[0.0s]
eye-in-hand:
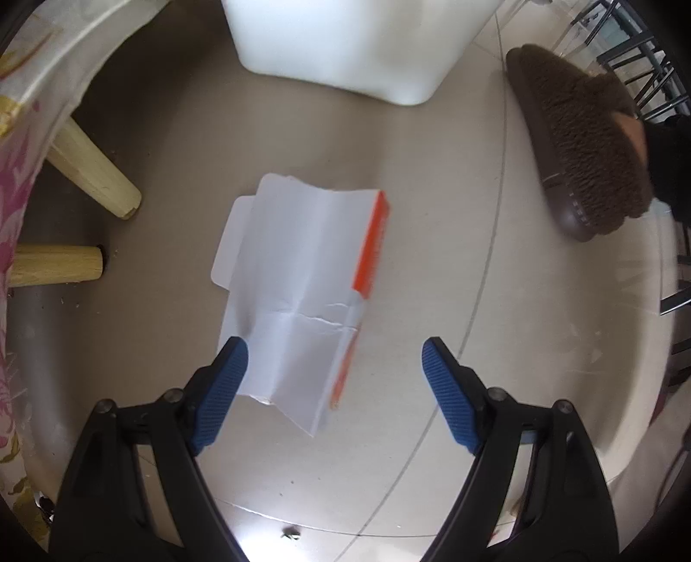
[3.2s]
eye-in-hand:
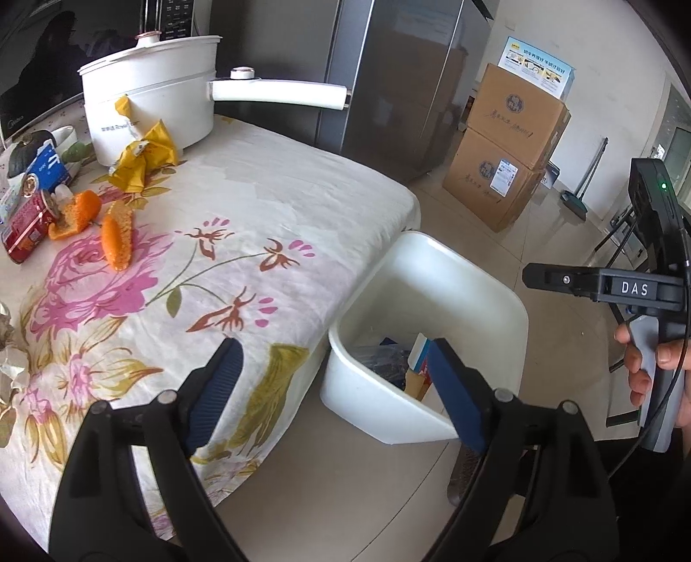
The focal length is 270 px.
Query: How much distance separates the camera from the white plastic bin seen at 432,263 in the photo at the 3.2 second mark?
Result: 36.3cm
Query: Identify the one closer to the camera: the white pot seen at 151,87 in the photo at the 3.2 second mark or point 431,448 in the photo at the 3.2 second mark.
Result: The white pot seen at 151,87 in the photo at the 3.2 second mark
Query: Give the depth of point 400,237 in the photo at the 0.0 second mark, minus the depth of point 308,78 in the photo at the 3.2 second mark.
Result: -25.6cm
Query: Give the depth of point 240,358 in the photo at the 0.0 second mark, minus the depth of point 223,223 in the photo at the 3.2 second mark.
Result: -13.4cm
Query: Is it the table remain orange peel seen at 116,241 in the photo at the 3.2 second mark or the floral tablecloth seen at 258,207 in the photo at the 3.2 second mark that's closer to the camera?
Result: The table remain orange peel
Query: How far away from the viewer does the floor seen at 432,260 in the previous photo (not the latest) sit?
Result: 17.7cm
